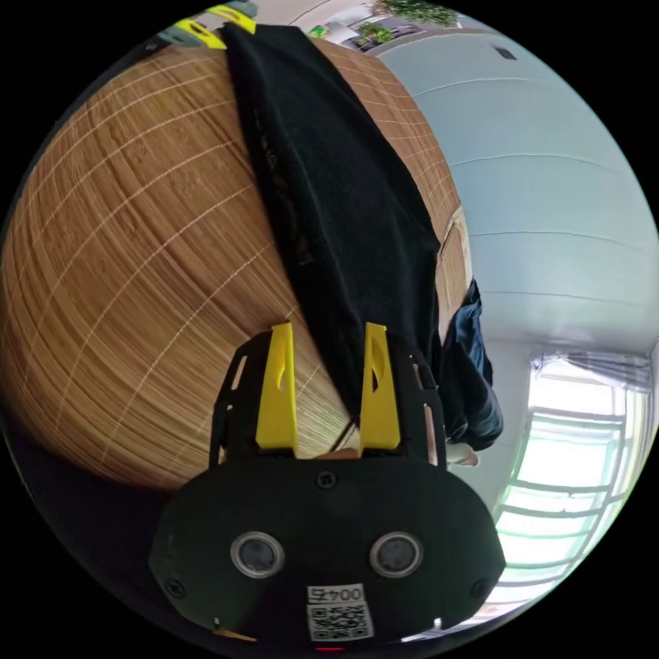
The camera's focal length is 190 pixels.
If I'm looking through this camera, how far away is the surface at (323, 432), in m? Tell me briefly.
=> The estimated depth of the surface at (323, 432) from the camera is 0.366 metres.
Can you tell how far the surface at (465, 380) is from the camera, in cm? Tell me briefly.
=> Along the camera's viewing axis, the surface at (465, 380) is 66.2 centimetres out.
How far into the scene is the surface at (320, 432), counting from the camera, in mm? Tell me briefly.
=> From the viewpoint of this photo, the surface at (320, 432) is 361 millimetres away.
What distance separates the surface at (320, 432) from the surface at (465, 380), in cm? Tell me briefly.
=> The distance of the surface at (320, 432) from the surface at (465, 380) is about 64.8 centimetres.
